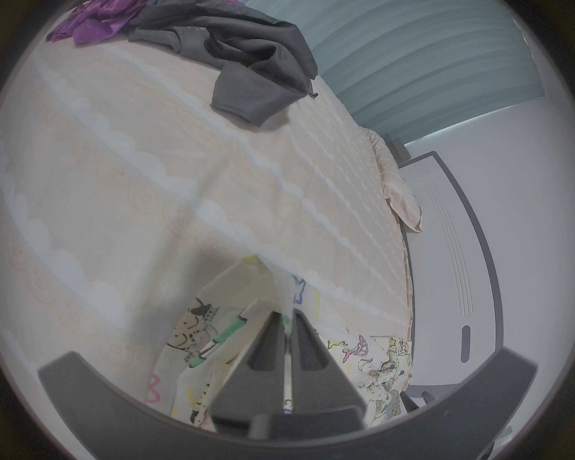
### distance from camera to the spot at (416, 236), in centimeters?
Around 71.7 centimeters.

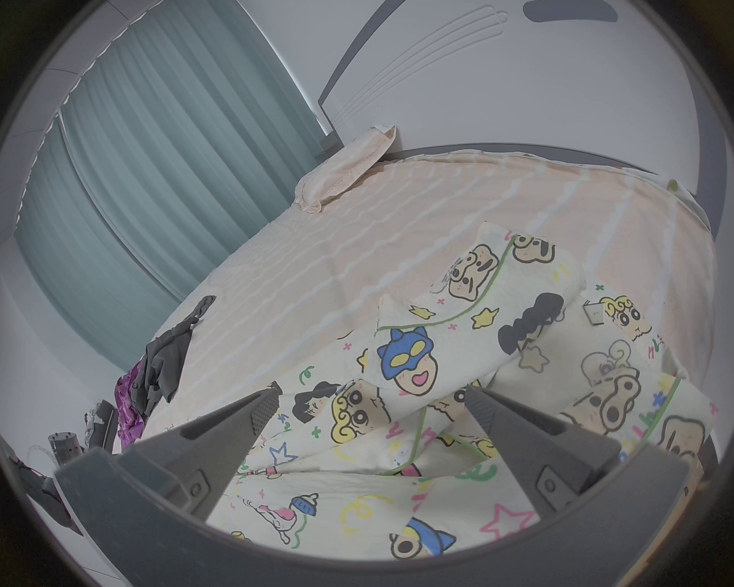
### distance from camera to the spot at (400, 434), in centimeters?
Around 11.1 centimeters.

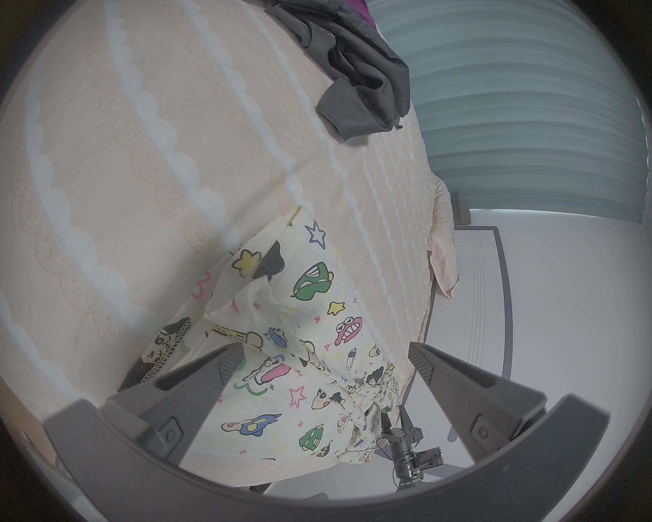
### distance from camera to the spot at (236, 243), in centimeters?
Around 11.8 centimeters.

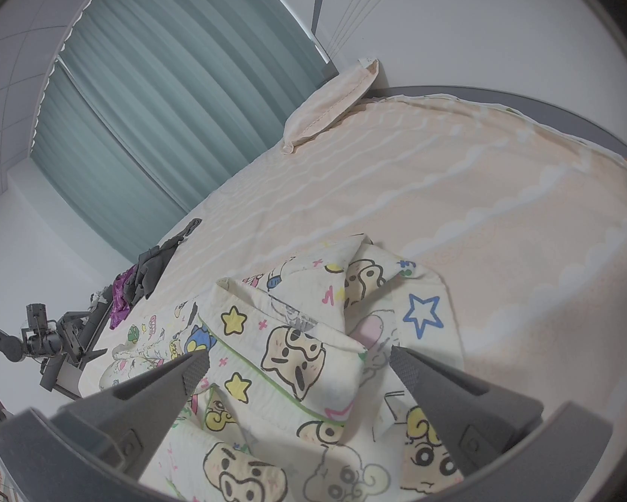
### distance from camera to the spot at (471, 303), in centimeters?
Around 9.5 centimeters.

